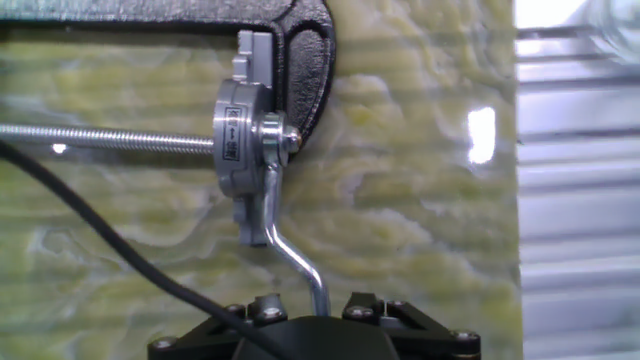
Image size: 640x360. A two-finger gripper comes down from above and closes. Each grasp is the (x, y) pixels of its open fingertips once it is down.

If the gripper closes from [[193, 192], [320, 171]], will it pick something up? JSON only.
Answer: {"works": true}

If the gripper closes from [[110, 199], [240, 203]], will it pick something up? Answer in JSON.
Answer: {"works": false, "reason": "slips"}

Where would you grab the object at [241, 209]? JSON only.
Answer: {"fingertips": [[209, 194], [304, 176]]}

